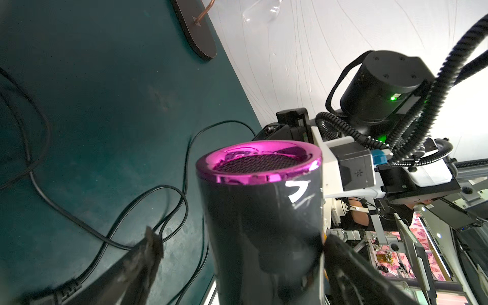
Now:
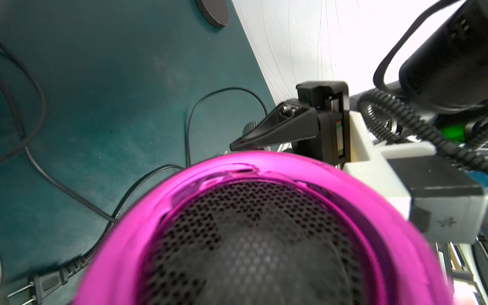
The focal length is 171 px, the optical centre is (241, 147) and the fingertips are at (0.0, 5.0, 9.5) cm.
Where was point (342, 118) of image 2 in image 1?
[306, 130]
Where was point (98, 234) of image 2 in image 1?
[92, 256]
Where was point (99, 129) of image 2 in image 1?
[98, 153]
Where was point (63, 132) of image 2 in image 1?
[65, 157]
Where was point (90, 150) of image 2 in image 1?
[89, 173]
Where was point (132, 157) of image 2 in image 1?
[127, 179]
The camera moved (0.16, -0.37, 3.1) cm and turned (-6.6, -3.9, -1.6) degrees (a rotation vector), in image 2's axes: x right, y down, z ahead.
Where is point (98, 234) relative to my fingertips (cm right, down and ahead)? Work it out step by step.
In image 1: (92, 256)
Lens distortion: small
Corrected for the turn = (92, 256) rotated by (6.6, 3.9, 1.6) degrees = (117, 222)
Disparity in x = 117 - 98 = 19 px
Pixels from centre = 117 - 241 = -124 px
Depth = (focal length × move right - pixels from centre × move ahead) / disparity = (171 × 0.16 - (-124) × 3.1) / 19 = (27.36 - (-384.4)) / 19 = 411.76 / 19 = 21.7 cm
Right of the camera ≈ -18.1 cm
Down from the camera ≈ 10.4 cm
From the fingertips = (right, down, depth) - fingertips = (-18.1, 10.4, 21.7) - (0.0, 5.0, 9.5) = (-18.1, 5.4, 12.2) cm
Is that point where the fingertips would close? no
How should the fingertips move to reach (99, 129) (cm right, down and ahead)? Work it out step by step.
In image 1: (98, 153)
Lens distortion: small
Corrected for the turn = (98, 153) rotated by (6.6, 3.9, 1.6) degrees = (116, 130)
Disparity in x = 116 - 99 = 17 px
Pixels from centre = 116 - 241 = -125 px
Depth = (focal length × move right - pixels from centre × move ahead) / disparity = (171 × 0.16 - (-125) × 3.1) / 17 = (27.36 - (-387.5)) / 17 = 414.86 / 17 = 24.4 cm
Right of the camera ≈ -20.2 cm
Down from the camera ≈ -2.4 cm
From the fingertips = (right, down, depth) - fingertips = (-20.2, -2.4, 24.4) - (0.0, 5.0, 9.5) = (-20.2, -7.4, 14.9) cm
Is that point where the fingertips would close? no
